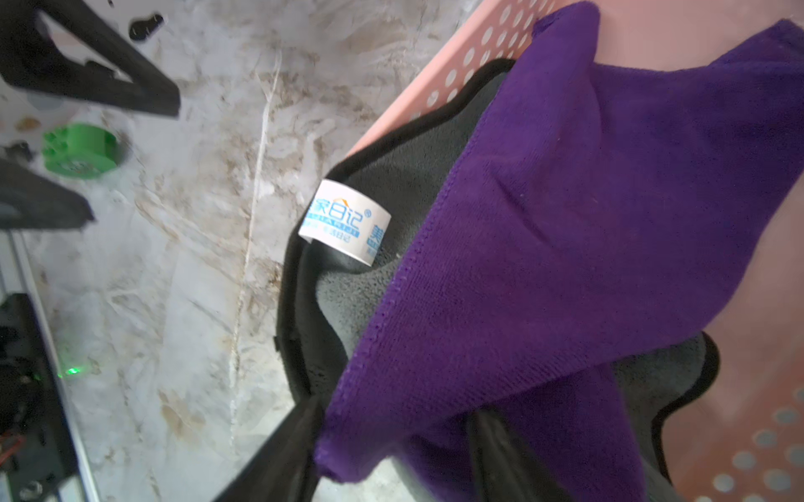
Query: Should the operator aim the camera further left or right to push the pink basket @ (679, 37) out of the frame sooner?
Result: left
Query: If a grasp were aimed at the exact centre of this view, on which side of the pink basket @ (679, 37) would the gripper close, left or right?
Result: left
